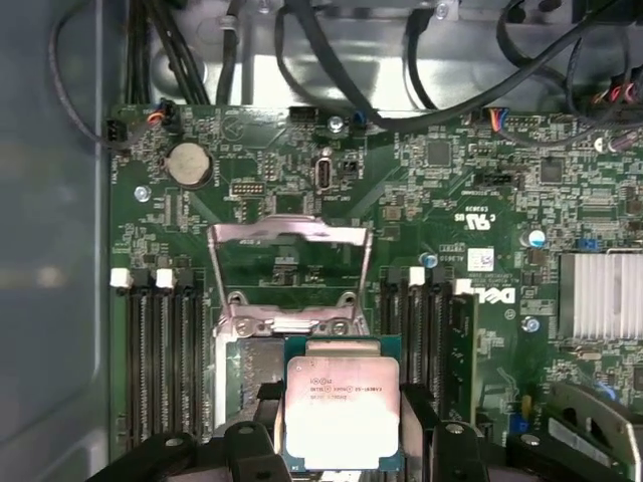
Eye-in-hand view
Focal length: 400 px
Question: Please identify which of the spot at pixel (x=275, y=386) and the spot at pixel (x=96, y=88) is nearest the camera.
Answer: the spot at pixel (x=275, y=386)

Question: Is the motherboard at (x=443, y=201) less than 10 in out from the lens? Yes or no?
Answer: yes

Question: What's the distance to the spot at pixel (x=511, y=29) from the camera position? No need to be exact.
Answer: ~8 in

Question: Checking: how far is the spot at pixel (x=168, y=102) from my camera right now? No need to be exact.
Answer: ~7 in

